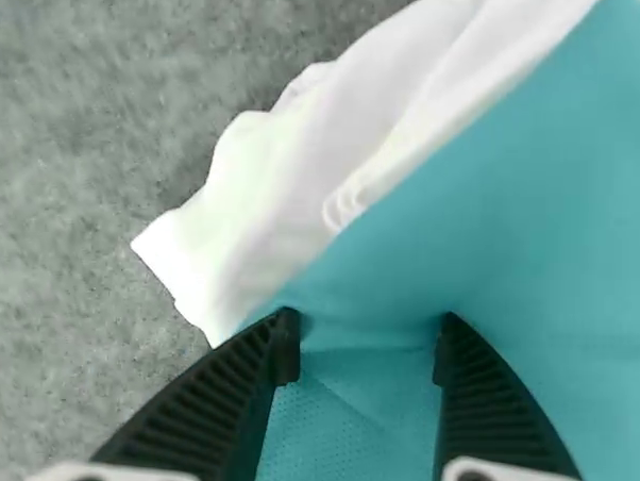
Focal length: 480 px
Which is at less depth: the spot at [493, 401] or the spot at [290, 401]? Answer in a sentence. Pretty sure it's the spot at [493, 401].
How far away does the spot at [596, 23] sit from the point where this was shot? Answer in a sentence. The spot at [596, 23] sits about 109mm away.
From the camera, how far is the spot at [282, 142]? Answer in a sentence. The depth is 120mm.
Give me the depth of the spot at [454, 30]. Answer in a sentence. The depth is 113mm.
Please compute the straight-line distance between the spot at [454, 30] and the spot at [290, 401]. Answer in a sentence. I get 99mm.
